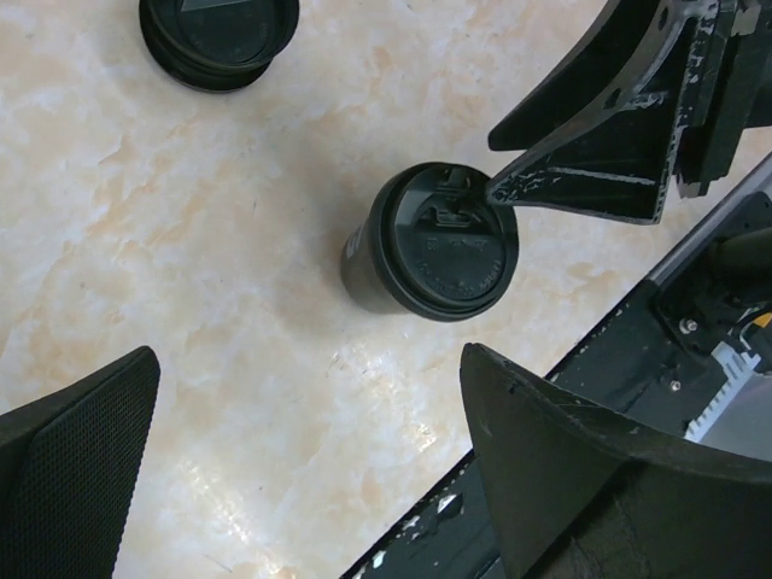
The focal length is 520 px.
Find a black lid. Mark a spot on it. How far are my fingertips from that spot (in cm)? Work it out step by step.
Where the fingertips would meet: at (308, 357), depth ≈ 14.9 cm
Black lid: at (212, 39), depth ≈ 31.7 cm
Ahead = object depth − fingertip depth = 31.7 − 14.9 = 16.8 cm
Right of the fingertips ≈ -5.9 cm
Down from the fingertips ≈ -17.3 cm
Distance = √(ahead² + right² + down²) = √(16.8² + (-5.9)² + (-17.3)²) = 24.8 cm
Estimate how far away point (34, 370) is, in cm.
29.9
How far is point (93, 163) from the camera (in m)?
0.328
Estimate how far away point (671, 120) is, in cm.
20.7
